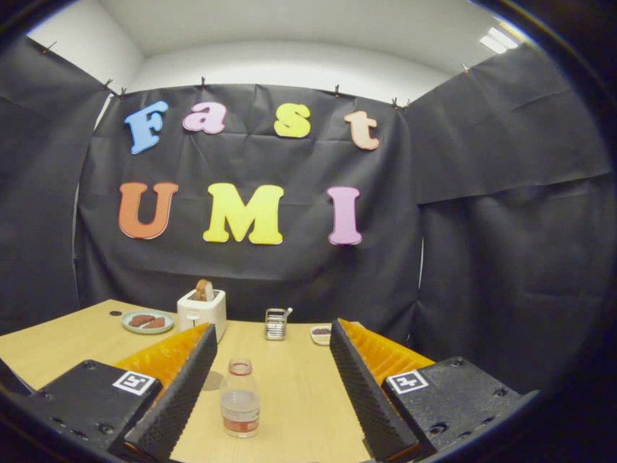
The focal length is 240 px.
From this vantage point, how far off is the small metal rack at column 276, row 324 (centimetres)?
About 74.4 centimeters
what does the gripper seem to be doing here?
reaching for the bottle
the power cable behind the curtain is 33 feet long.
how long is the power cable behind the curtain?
33 feet
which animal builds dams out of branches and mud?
a beaver
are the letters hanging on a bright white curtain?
no, they're on a black curtain.
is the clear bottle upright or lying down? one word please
upright
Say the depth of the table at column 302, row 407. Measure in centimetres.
About 36.4 centimeters
